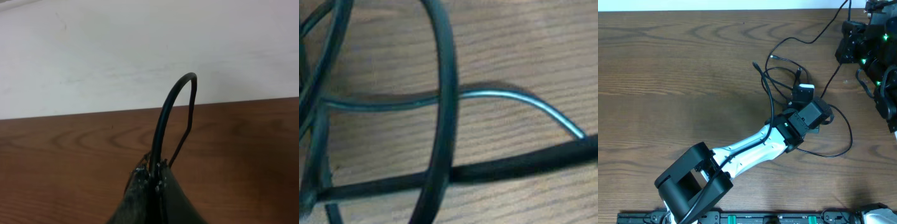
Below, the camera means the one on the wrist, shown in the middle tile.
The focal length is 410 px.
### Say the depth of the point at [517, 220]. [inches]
It's roughly 7.9 inches from the lens.

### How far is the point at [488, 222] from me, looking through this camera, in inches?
7.6 inches.

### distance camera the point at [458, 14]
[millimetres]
About 211 millimetres.

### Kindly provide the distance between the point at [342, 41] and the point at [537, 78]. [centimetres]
Best guess: 10.2 centimetres.

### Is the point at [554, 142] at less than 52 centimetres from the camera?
yes

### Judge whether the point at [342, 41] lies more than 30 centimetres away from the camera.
no

